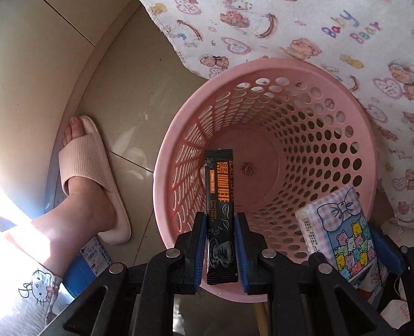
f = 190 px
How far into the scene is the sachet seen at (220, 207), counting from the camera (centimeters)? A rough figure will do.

13 centimeters

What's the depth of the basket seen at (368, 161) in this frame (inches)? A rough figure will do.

6 inches

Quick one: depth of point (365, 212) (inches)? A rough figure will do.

6 inches

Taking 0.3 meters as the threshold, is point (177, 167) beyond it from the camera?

No

